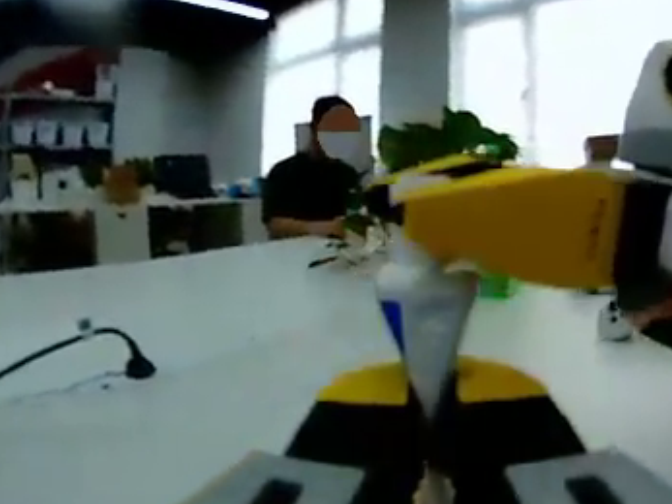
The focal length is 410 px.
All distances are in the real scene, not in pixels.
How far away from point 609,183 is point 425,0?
122.53 inches

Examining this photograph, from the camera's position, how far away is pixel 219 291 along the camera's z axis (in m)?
0.744

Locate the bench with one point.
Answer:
(55, 437)

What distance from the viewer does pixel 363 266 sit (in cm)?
93.6

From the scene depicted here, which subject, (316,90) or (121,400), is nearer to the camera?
(121,400)

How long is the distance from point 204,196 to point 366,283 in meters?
2.720

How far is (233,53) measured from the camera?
15.372 ft

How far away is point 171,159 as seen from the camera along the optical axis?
305.1 cm

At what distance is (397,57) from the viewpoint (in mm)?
2785

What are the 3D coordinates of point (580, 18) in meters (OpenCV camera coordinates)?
(1.398, -1.363, 1.766)

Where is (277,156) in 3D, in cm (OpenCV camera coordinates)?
(-62.6, -96.9, 411.9)

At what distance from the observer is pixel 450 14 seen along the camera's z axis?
2.394 m

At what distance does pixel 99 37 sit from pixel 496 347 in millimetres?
5358

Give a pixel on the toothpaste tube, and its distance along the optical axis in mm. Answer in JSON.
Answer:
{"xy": [427, 332], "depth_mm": 87}

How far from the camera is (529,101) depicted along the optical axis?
2125mm

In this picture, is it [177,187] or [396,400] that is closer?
[396,400]

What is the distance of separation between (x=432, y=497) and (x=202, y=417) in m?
0.308

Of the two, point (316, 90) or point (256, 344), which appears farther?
point (316, 90)

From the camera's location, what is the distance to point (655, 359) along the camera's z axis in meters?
0.350
